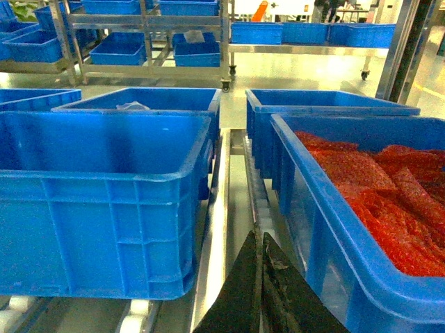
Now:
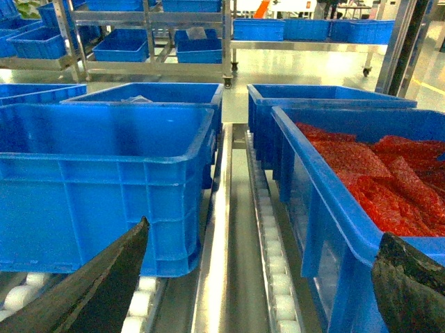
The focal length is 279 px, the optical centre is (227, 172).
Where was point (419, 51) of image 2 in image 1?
[421, 55]
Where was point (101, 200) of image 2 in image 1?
[89, 219]
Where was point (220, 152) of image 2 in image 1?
[217, 160]
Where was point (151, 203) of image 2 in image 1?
[142, 223]
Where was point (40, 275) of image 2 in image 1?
[24, 298]
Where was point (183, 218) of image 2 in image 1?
[177, 238]
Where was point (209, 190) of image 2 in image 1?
[206, 201]
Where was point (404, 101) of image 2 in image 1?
[407, 108]
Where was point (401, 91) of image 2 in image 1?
[402, 95]
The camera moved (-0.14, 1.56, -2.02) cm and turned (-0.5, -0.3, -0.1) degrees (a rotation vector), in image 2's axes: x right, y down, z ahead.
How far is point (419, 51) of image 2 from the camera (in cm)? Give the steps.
Match in image 1: (421, 55)
Lens distortion: small
Corrected for the turn = (421, 55) rotated by (0.5, 0.3, 0.1) degrees = (424, 52)
Shift in x = 424 − 419 = 5 px, too small to triangulate
Depth ≈ 78.6 cm
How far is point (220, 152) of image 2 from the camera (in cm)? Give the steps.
Match in image 1: (217, 160)
Lens distortion: small
Corrected for the turn = (217, 160) rotated by (0.5, 0.3, 0.1) degrees = (218, 158)
Shift in y = 158 − 152 = 6 px, too small to triangulate
Depth ≈ 75.6 cm
